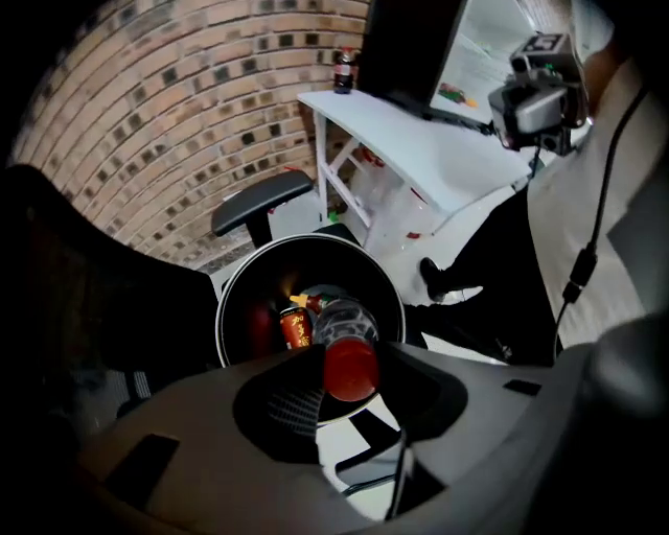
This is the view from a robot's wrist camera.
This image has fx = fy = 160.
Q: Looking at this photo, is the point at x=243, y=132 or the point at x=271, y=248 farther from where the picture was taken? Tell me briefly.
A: That would be the point at x=243, y=132.
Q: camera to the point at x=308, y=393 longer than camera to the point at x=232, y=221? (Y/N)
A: N
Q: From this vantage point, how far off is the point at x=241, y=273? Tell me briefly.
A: The depth is 185 mm.
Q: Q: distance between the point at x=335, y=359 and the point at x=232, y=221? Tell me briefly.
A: approx 360 mm
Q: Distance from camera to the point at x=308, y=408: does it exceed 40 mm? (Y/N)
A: Y
